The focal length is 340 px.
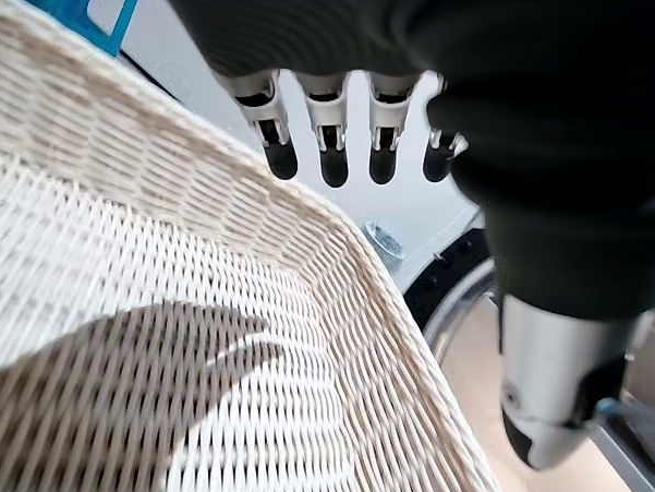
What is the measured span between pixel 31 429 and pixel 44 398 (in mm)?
11

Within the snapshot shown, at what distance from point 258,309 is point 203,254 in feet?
0.167

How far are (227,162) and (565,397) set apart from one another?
0.204m

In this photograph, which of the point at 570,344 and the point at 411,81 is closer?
the point at 570,344

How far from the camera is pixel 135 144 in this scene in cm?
19.5

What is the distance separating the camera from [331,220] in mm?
260

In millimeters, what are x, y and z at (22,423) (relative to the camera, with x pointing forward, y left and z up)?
(103, 93, -54)

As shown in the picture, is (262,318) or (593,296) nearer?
(593,296)

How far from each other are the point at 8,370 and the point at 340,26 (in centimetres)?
14.1

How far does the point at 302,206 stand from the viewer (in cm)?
25.1

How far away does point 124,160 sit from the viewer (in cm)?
19.8

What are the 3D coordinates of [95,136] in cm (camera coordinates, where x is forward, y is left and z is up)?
(18.6, 12.0, 5.6)

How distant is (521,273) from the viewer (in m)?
0.061

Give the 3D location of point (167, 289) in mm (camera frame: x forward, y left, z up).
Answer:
(191, 88, -24)

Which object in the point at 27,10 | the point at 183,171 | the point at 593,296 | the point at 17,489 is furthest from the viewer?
the point at 183,171

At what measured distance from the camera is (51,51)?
0.160 meters

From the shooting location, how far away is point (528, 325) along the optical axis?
65 millimetres

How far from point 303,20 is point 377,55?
0.050ft

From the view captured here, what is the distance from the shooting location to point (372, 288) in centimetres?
23.1

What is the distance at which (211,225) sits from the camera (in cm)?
23.6

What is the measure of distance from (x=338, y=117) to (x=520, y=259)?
0.102 m

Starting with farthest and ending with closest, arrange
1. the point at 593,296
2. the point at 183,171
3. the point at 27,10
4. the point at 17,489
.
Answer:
1. the point at 183,171
2. the point at 27,10
3. the point at 17,489
4. the point at 593,296

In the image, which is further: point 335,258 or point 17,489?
point 335,258
